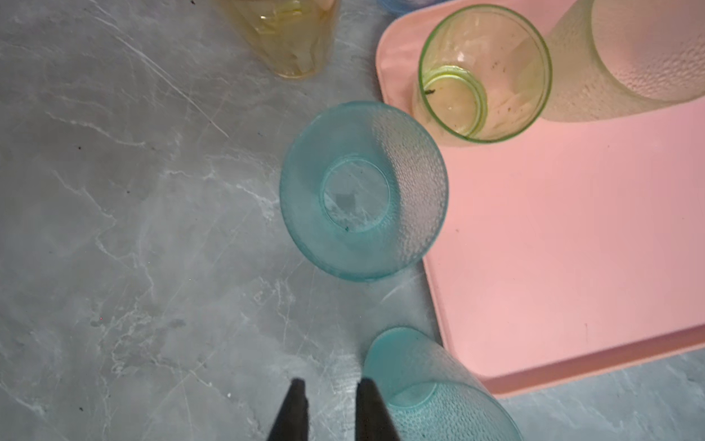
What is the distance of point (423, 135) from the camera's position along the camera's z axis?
0.179 meters

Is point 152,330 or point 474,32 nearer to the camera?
point 474,32

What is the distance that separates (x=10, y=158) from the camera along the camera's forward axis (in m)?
0.283

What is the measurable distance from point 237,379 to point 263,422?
0.035 meters

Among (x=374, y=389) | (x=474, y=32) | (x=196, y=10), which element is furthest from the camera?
(x=196, y=10)

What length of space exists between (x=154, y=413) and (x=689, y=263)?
0.412 m

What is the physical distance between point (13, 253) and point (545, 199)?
16.13 inches

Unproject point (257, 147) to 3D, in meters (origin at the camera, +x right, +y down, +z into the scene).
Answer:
(-0.075, -0.054, 0.287)

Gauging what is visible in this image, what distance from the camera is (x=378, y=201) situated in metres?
0.290

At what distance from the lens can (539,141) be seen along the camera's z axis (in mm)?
289

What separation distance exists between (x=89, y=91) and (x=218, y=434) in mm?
267

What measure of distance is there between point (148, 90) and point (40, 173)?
0.104 metres

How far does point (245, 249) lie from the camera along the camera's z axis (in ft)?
0.949

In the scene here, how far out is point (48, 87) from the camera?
28.1cm

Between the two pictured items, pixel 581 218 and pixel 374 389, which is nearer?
pixel 374 389

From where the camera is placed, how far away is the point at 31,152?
0.283 metres

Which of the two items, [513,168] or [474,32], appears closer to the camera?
[474,32]

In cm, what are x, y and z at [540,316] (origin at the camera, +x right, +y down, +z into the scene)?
(13.8, 6.5, 29.3)

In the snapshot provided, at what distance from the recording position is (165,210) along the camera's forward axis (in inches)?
11.29

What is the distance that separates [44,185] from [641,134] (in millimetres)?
459

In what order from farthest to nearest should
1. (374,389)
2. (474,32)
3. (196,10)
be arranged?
(196,10), (474,32), (374,389)

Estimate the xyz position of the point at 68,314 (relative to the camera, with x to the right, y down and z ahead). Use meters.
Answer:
(-0.219, 0.067, 0.288)

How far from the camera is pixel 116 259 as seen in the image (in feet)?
0.942
